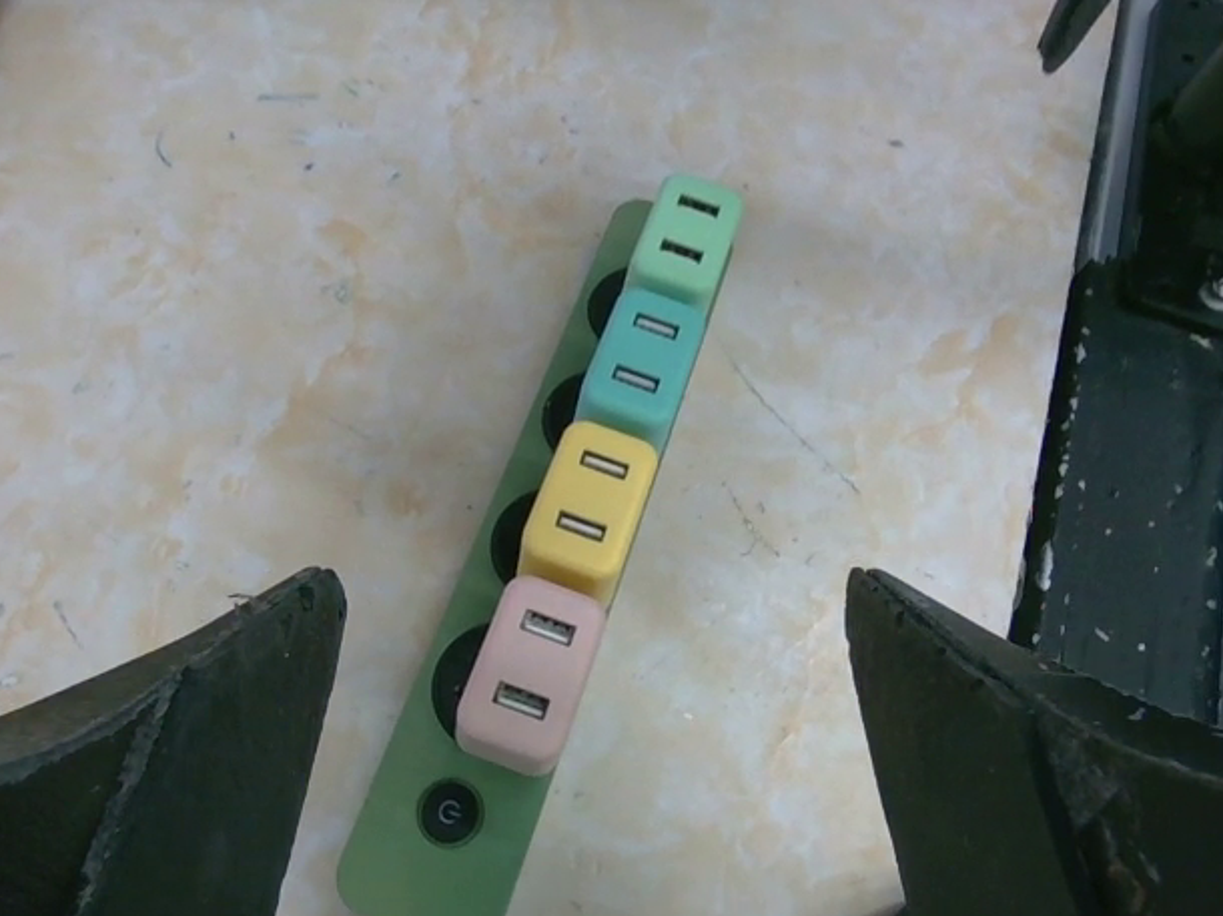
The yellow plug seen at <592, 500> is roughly 1.0 inches across.
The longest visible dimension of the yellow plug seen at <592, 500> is 1.7 inches.
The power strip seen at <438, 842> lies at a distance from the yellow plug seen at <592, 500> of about 3.9 inches.
